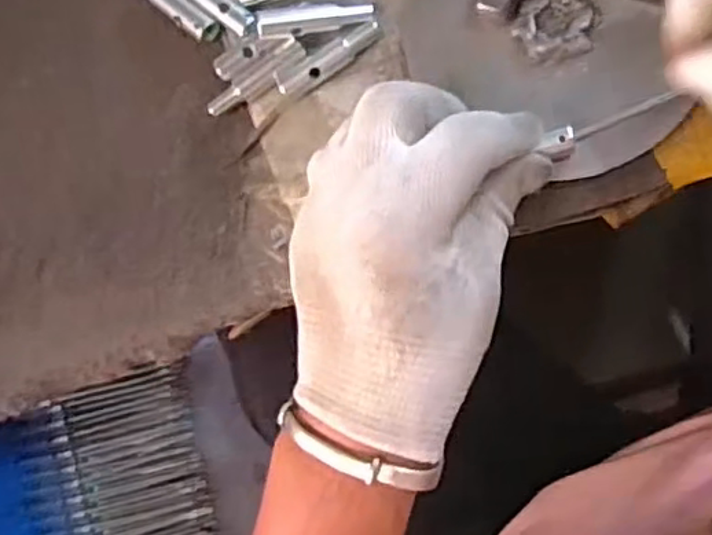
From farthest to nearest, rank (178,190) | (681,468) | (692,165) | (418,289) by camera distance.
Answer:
(178,190)
(681,468)
(692,165)
(418,289)

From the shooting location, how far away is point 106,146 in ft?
2.072

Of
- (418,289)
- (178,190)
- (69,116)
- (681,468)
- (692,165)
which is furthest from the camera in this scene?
(178,190)

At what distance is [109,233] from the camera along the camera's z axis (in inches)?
25.57

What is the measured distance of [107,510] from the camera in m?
0.684

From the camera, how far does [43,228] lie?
0.609 meters

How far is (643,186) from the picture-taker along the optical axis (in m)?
0.313

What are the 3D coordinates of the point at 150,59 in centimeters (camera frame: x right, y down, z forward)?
(-16.5, -16.8, 63.2)

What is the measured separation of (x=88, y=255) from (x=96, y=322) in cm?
5.5

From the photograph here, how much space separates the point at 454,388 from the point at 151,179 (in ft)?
1.494

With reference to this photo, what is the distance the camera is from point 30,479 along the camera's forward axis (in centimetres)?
64.0

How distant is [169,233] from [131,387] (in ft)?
0.441

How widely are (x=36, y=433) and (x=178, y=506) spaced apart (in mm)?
147

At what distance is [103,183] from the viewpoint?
639 millimetres

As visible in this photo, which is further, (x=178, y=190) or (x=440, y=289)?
(x=178, y=190)

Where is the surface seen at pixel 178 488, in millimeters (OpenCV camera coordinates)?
(-155, 195, 716)

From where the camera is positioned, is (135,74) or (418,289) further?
(135,74)

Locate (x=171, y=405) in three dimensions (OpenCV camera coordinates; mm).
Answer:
(-160, 120, 707)

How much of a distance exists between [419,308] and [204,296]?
0.480 meters

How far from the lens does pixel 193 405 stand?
0.718 metres

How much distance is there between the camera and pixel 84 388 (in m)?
0.659

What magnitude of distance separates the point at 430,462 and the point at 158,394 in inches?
18.19
